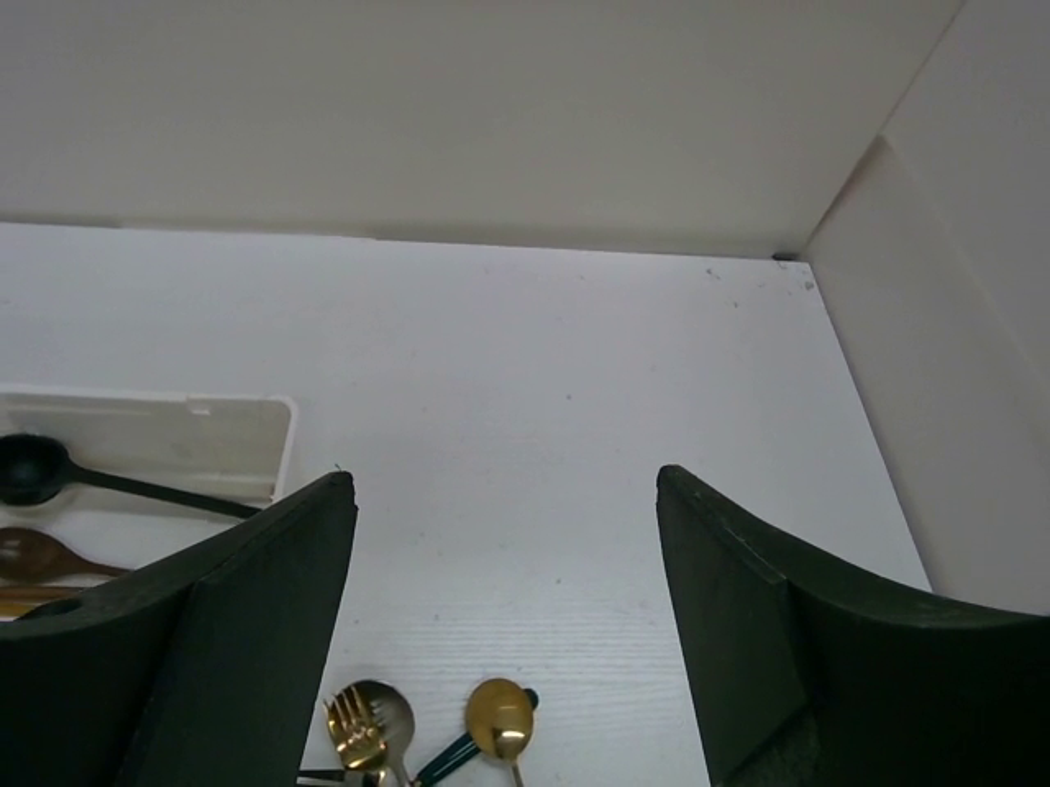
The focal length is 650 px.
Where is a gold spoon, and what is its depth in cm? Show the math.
Location: (501, 720)
Edge pixels: (466, 724), (531, 736)
Size in the image = sqrt((531 - 466)^2 + (736 - 724)^2) = 66 px
Real size: about 3.9 cm
Depth = focal length * real size / size in the image = 650 * 3.9 / 66 = 38.4 cm
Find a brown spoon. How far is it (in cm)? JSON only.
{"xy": [35, 556], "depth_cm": 39.9}
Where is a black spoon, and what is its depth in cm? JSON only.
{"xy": [38, 466], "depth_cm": 40.3}
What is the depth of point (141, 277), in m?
0.551
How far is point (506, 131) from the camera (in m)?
0.523
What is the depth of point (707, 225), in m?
0.632
